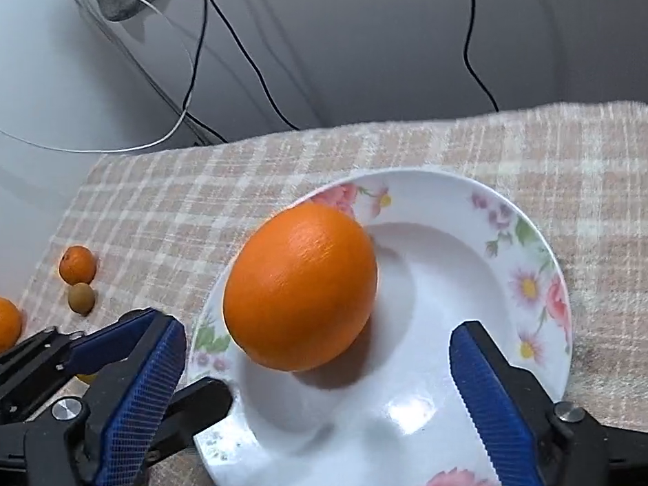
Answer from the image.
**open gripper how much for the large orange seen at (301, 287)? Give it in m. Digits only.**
0.074

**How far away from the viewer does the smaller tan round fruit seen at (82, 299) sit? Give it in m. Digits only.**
0.330

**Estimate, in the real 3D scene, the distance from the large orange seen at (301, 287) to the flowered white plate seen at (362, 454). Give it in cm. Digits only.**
8.0

